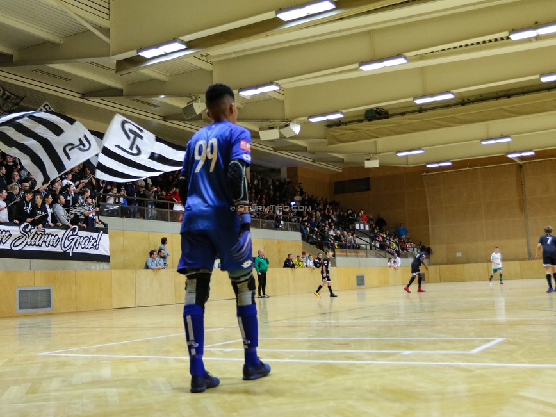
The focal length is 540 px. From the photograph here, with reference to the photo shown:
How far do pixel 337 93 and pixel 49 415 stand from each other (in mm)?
18536

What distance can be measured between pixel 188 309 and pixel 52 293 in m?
13.8

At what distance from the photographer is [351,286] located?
30.9 metres

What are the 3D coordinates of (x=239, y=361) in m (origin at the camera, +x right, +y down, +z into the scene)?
(-0.31, 1.25, 4.45)

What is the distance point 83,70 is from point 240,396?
18434mm

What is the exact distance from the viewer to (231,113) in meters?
4.08

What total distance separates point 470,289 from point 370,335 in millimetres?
16256

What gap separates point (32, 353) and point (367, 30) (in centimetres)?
1335

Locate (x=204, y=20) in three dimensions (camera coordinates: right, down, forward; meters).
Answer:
(-1.78, -4.52, 13.07)

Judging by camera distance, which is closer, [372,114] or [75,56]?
[75,56]

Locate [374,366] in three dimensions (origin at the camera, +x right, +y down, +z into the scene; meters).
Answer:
(0.66, 1.08, 3.74)

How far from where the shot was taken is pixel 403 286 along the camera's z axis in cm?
3225

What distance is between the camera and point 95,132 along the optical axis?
23.3 metres

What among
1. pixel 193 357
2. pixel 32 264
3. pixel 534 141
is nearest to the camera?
pixel 193 357

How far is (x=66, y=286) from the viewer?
53.9 feet

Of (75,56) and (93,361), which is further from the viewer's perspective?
(75,56)

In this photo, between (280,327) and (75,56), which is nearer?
(280,327)

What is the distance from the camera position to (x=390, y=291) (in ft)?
74.1

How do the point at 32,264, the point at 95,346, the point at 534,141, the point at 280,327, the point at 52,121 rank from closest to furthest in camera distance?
the point at 95,346 < the point at 280,327 < the point at 52,121 < the point at 32,264 < the point at 534,141

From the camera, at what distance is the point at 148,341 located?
646cm

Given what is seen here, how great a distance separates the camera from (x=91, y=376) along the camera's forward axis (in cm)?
392

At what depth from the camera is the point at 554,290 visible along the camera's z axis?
50.8 ft

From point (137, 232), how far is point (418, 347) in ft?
56.8
